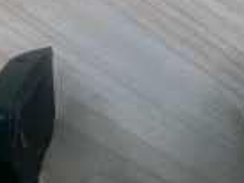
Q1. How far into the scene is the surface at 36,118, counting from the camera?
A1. 8.1 centimeters

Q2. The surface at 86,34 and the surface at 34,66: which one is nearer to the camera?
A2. the surface at 34,66

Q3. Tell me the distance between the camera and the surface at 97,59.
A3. 11.9 centimeters

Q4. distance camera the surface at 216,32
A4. 12.4 centimeters

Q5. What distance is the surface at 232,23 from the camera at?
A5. 12.6 centimeters

